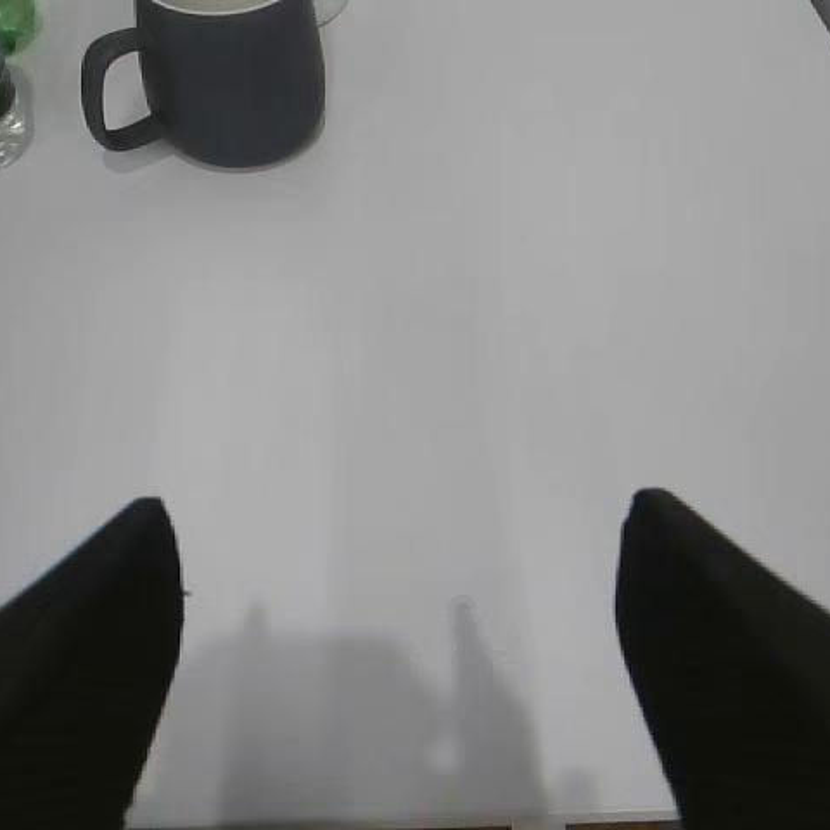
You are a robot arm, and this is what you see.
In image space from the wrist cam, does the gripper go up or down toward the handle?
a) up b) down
a

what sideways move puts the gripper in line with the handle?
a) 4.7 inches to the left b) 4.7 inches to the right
a

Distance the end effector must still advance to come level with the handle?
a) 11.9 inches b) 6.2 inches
a

